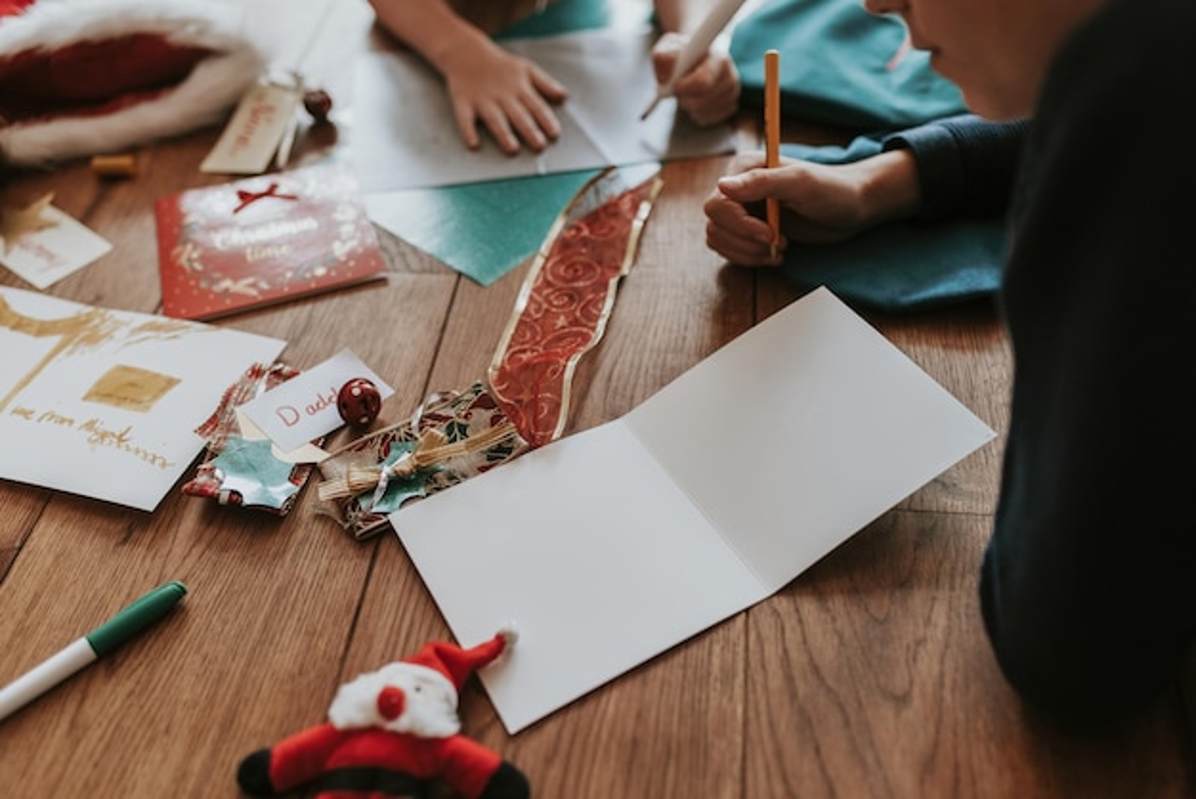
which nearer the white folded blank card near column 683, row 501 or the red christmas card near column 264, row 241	the white folded blank card
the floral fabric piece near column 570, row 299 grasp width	5.7 cm
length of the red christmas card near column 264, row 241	14.2 cm
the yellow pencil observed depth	98.3 cm
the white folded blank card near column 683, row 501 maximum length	29.5 cm
